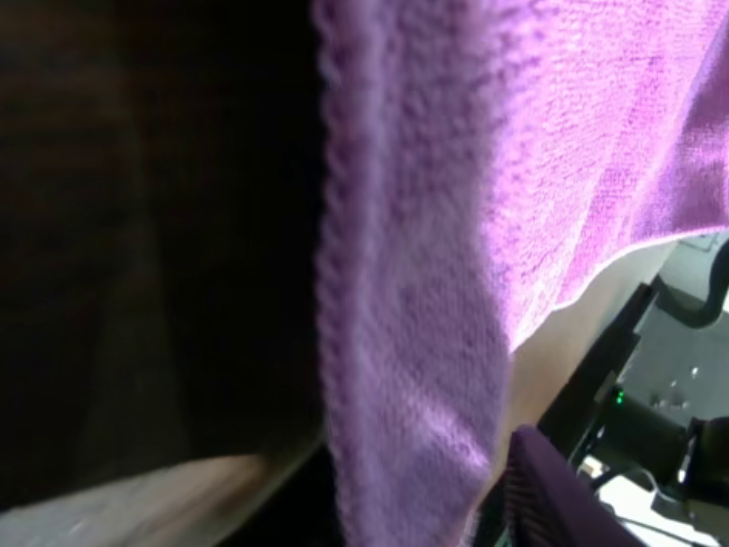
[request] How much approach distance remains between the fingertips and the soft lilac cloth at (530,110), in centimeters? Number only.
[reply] 2.3
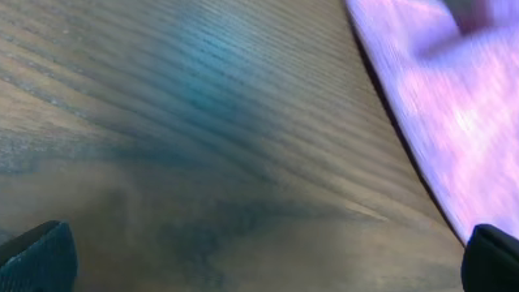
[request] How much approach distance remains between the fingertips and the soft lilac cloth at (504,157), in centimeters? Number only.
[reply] 15.0
